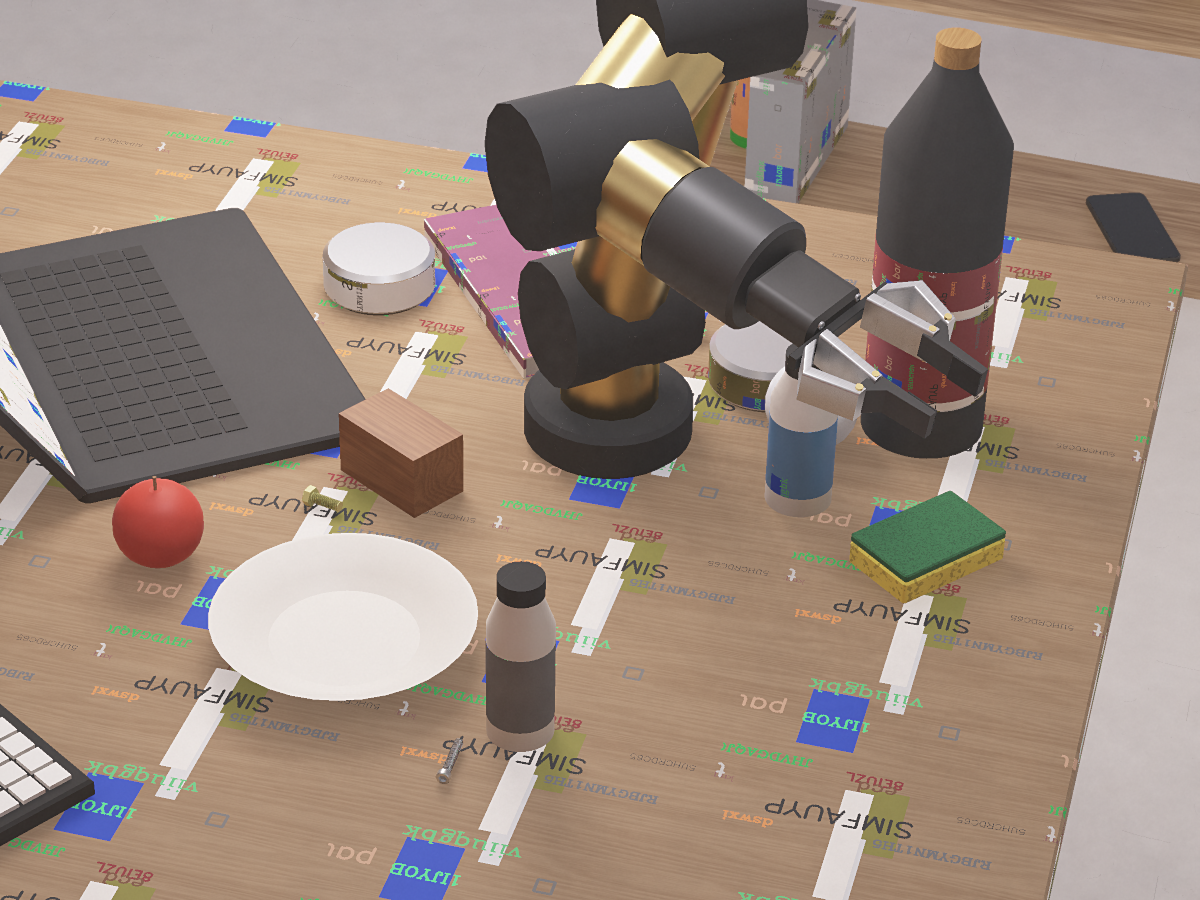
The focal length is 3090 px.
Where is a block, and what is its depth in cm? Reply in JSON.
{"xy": [401, 452], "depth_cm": 210.1}
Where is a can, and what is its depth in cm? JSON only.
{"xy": [379, 268], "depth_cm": 231.7}
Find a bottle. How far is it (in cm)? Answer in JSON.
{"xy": [520, 660], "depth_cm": 188.2}
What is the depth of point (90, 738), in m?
1.928
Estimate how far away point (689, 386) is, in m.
2.202
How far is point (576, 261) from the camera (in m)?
2.097
